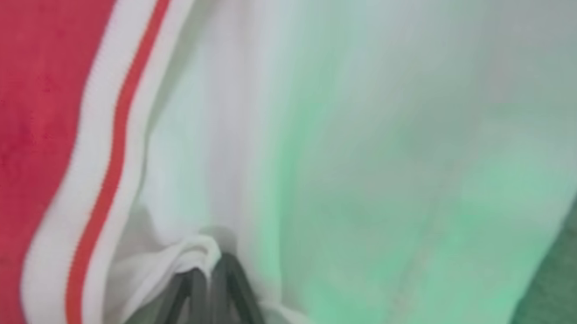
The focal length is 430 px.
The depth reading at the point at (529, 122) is 4 inches.
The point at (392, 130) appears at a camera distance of 5 inches.
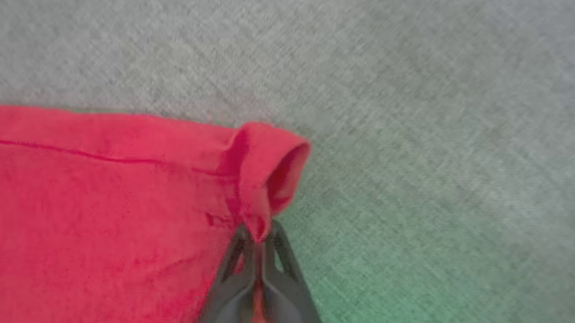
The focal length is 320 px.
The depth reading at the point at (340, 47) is 5 inches.
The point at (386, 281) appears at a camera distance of 5 inches.
